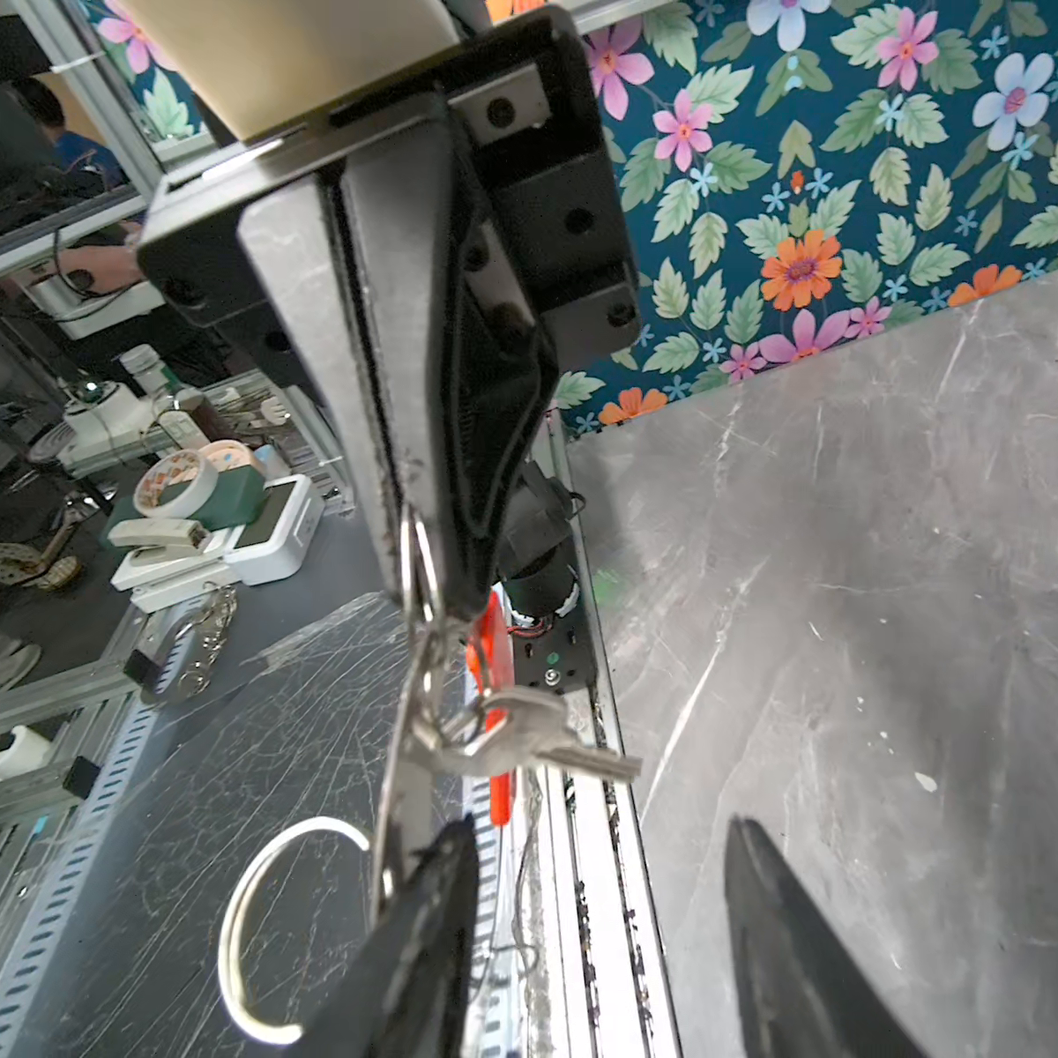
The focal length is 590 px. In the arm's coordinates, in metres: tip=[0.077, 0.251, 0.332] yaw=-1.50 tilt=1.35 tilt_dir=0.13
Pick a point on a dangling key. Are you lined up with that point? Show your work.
Dangling key: pixel (533, 747)
Spot straight below the gripper: below the image
Offset right in the image ≈ -0.012 m
Offset up in the image ≈ 0.019 m
Image right, in the arm's axes = (cos(yaw), sin(yaw)) = (cos(-1.50), sin(-1.50)) = (0.071, -0.997)
Image up, in the arm's axes = (-sin(yaw), cos(yaw)) = (0.997, 0.071)
Move = offset right × image right + offset up × image up = -0.012 × (0.071, -0.997) + 0.019 × (0.997, 0.071) = (0.018, 0.013) m
Goal = tip + move = (0.077, 0.251) + (0.018, 0.013) = (0.095, 0.264) m
Distance to move = √(0.018² + 0.013²) = 0.022 m
Lined up (within 0.02 m)? 0.022 ≥ 0.02, so no
